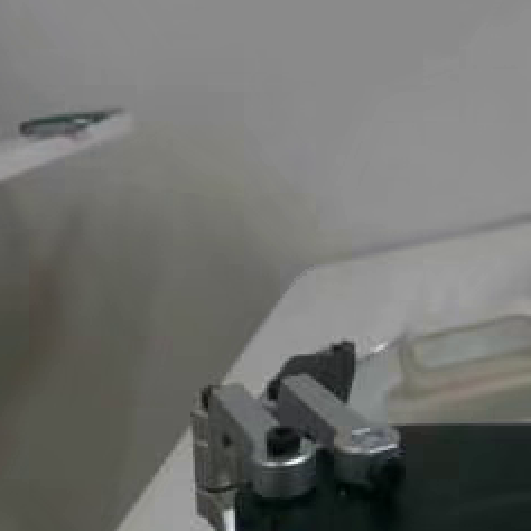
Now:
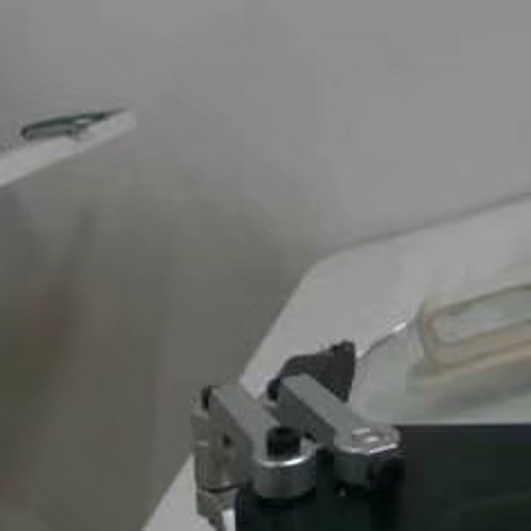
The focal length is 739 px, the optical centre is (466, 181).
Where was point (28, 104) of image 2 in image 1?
[25, 96]
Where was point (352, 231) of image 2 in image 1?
[341, 245]
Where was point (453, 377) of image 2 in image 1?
[431, 404]
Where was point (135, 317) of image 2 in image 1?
[118, 315]
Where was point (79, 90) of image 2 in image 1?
[79, 87]
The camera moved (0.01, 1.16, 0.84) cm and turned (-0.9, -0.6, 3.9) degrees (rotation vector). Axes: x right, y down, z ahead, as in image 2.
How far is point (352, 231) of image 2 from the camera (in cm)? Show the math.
In image 1: (341, 245)
Lens distortion: small
Without the rotation = (341, 245) rotated by (0.9, 0.6, -3.9) degrees = (353, 241)
Disparity in y = 241 - 231 = 10 px
Pixels from centre = 241 - 181 = 60 px
Depth = (focal length * move down - pixels from centre * move ahead) / disparity = (739 * 1.16 - 60 * 0.84) / 10 = (857.24 - 50.4) / 10 = 806.84 / 10 = 80.7 cm
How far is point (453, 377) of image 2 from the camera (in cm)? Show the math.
In image 1: (431, 404)
Lens distortion: small
Without the rotation = (431, 404) rotated by (0.9, 0.6, -3.9) degrees = (454, 393)
Disparity in y = 393 - 377 = 16 px
Pixels from centre = 393 - 181 = 212 px
Depth = (focal length * move down - pixels from centre * move ahead) / disparity = (739 * 1.16 - 212 * 0.84) / 16 = (857.24 - 178.08) / 16 = 679.16 / 16 = 42.4 cm
